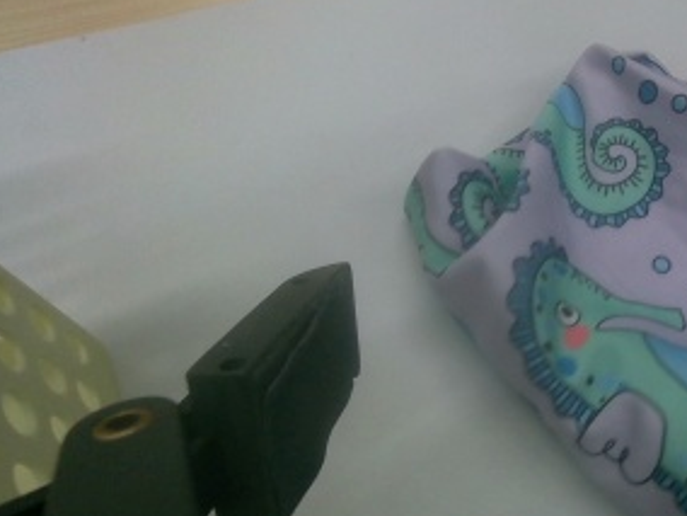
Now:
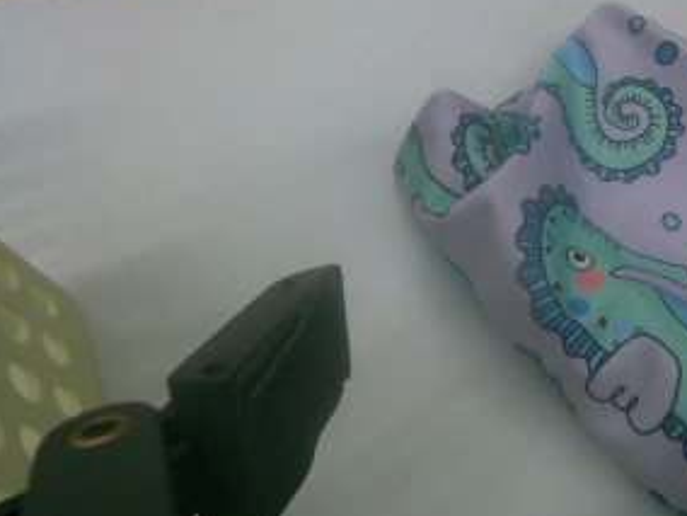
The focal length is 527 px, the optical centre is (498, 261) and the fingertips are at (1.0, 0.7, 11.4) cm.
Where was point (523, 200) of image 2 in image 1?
[515, 258]
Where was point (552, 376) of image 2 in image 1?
[549, 428]
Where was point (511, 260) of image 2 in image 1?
[503, 322]
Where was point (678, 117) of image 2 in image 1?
[664, 156]
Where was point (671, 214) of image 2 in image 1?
[661, 257]
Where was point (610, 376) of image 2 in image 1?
[600, 431]
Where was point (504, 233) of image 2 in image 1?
[496, 294]
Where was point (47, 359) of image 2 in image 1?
[80, 406]
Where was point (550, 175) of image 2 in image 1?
[541, 229]
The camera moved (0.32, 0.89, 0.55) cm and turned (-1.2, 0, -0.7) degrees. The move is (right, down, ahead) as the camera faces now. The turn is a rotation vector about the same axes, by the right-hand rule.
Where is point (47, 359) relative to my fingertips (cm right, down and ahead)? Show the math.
Same point in image 1: (80, 406)
Lens distortion: small
Corrected for the turn = (80, 406) rotated by (1.2, 0, 0.7) degrees = (81, 389)
Disparity in x = 81 - 47 = 34 px
Pixels from centre = 81 - 498 = -417 px
Depth = (focal length * move right - pixels from centre * move ahead) / disparity = (527 * 0.32 - (-417) * 0.55) / 34 = (168.64 - (-229.35)) / 34 = 397.99 / 34 = 11.7 cm
Right of the camera: about -10.2 cm
Down from the camera: about 2.2 cm
Offset = (right, down, depth) - fingertips = (-10.2, 2.2, 11.7) - (1.0, 0.7, 11.4) = (-11.2, 1.5, 0.3) cm
Between the fingers? no
